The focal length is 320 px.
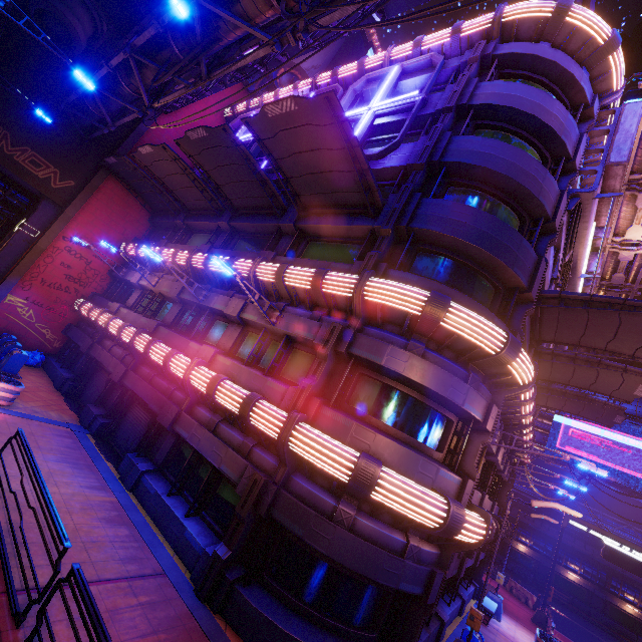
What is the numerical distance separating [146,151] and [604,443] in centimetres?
3538

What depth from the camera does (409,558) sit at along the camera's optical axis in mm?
7938

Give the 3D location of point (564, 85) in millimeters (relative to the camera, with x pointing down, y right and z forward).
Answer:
(-9338, 9656, 12742)

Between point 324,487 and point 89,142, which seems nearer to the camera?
point 324,487

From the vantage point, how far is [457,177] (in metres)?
11.5

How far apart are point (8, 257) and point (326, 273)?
2156 cm

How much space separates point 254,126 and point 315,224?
13.3 feet

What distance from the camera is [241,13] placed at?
372 inches

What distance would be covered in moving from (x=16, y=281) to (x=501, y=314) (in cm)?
2497

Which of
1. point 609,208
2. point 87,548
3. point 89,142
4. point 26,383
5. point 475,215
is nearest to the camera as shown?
point 87,548

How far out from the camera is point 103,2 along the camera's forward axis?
17.5m

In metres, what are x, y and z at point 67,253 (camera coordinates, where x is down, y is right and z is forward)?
(-4.26, -15.95, 20.22)

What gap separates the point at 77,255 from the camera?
2062 centimetres

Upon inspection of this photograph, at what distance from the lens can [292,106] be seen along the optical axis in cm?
960

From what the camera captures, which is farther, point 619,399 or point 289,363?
point 619,399

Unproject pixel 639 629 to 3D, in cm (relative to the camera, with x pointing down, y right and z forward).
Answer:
(3219, 3324, 3350)

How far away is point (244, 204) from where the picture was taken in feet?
53.2

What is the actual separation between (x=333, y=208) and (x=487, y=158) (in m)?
5.56

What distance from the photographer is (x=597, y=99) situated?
13.1 metres

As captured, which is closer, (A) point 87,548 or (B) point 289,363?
(A) point 87,548

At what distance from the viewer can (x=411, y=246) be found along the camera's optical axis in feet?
35.5

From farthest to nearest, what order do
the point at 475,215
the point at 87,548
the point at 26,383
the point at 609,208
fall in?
the point at 26,383 → the point at 609,208 → the point at 475,215 → the point at 87,548

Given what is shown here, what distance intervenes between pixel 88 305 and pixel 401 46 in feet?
74.1
